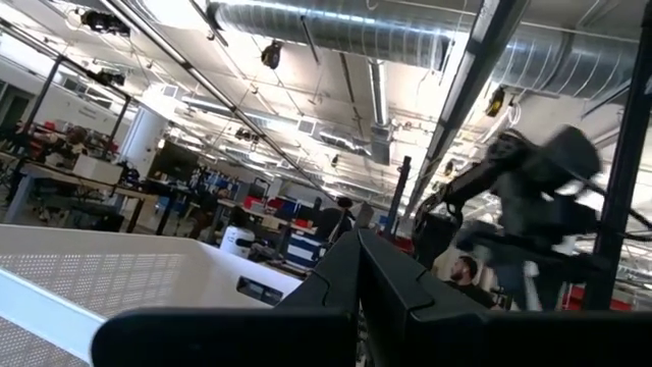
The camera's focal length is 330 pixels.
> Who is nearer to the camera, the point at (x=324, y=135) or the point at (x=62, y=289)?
the point at (x=62, y=289)
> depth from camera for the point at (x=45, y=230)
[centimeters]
31 cm
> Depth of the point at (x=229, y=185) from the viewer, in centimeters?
525 cm
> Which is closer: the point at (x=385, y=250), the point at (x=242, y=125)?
the point at (x=385, y=250)
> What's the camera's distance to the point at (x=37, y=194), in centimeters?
288 cm
